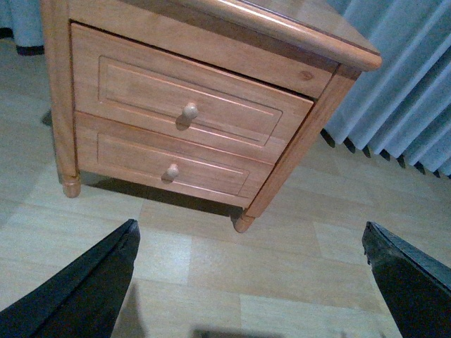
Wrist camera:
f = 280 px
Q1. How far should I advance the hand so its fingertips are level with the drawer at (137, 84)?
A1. 356 mm

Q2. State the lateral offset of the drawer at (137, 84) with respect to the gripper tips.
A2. 141 mm to the left

